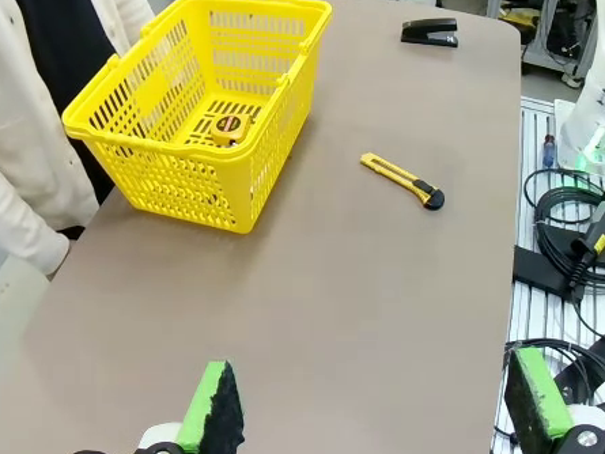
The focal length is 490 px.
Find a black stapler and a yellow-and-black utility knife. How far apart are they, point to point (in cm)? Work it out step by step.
Black stapler: at (431, 30), depth ≈ 95.2 cm
Yellow-and-black utility knife: at (431, 196), depth ≈ 69.1 cm
Gap in the image plane ≈ 35.4 cm
Depth gap = 95.2 - 69.1 = 26.1 cm
Distance = √(gap in the image plane² + depth gap²) = √(35.4² + 26.1²) = 44.0 cm
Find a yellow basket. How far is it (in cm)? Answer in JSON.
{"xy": [219, 55], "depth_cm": 77.8}
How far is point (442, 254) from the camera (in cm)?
64.2
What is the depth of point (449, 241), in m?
0.66
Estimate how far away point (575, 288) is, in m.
0.76
